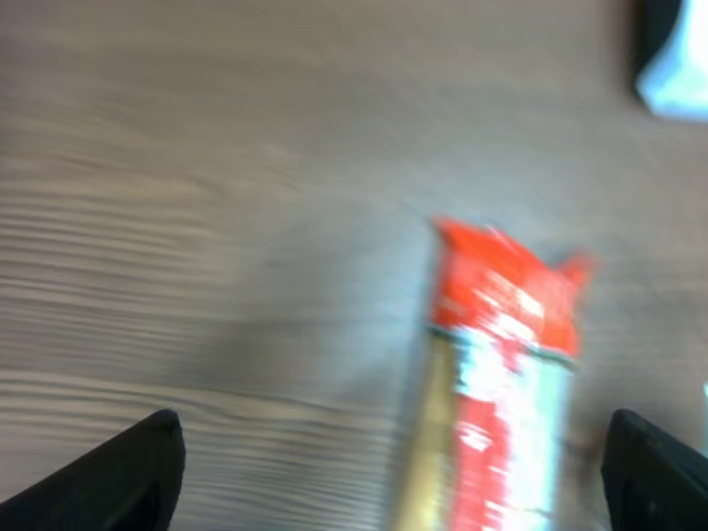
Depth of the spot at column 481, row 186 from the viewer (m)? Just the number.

0.300

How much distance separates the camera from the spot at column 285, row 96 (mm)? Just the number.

309

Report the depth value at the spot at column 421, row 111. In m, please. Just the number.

0.308

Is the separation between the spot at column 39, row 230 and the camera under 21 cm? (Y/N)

N

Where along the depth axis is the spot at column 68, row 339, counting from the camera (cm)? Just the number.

28.5

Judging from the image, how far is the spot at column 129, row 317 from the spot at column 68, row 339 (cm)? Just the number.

3.6

